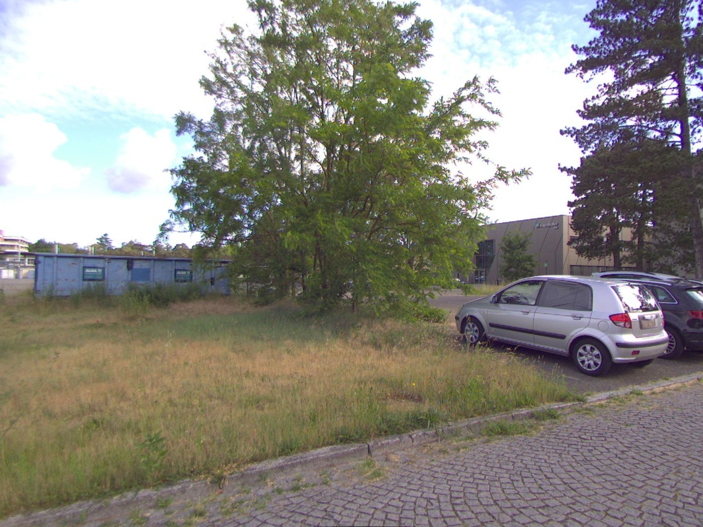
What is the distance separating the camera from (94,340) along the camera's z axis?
8.35 m

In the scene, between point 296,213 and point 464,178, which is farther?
point 464,178

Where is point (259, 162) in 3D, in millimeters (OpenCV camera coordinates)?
(-2530, -2662, 11989)

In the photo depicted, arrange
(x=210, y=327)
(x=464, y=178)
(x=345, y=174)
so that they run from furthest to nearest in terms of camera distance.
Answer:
(x=464, y=178) → (x=345, y=174) → (x=210, y=327)

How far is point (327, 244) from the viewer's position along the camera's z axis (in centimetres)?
885

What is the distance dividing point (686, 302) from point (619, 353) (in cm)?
276

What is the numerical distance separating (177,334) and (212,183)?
400 cm

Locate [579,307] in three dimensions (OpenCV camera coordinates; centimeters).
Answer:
(367, 68, 685)

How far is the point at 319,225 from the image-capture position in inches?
356

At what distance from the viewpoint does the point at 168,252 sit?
58.7 ft

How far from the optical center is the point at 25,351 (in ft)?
24.8

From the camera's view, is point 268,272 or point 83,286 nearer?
point 268,272

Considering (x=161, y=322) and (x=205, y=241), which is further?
(x=205, y=241)

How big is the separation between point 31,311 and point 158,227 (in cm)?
414

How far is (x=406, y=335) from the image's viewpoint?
834 cm

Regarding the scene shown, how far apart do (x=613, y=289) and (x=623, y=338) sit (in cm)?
72

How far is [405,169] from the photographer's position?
9.90 m

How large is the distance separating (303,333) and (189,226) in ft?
25.5

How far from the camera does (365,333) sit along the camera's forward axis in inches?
352

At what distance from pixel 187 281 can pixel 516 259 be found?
44.5 meters

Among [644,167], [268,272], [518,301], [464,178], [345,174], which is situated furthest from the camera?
[644,167]

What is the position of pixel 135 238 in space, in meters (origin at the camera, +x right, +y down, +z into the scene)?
(-8.60, -0.96, 17.52)

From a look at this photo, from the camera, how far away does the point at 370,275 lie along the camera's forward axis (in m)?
8.56
